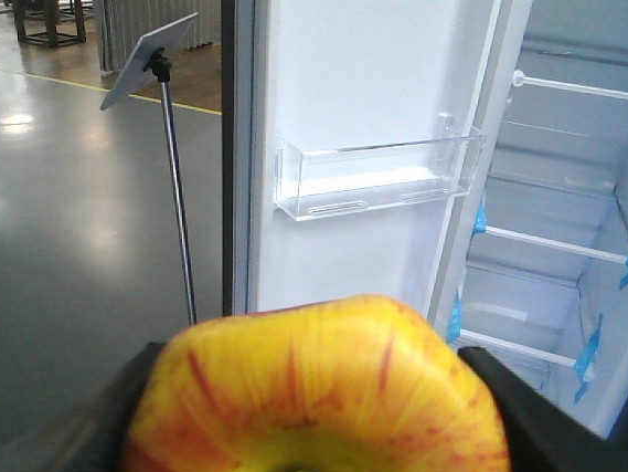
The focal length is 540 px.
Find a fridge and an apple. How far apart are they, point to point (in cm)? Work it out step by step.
Fridge: pixel (460, 159), depth ≈ 75.4 cm
Apple: pixel (331, 415), depth ≈ 8.3 cm
Difference in the image plane ≈ 24.5 cm
Depth difference = 75.4 − 8.3 = 67.1 cm
Distance = √(difference in the image plane² + depth difference²) = √(24.5² + 67.1²) = 71.4 cm
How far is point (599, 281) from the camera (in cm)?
123.9
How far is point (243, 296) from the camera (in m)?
0.755
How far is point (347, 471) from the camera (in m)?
0.084
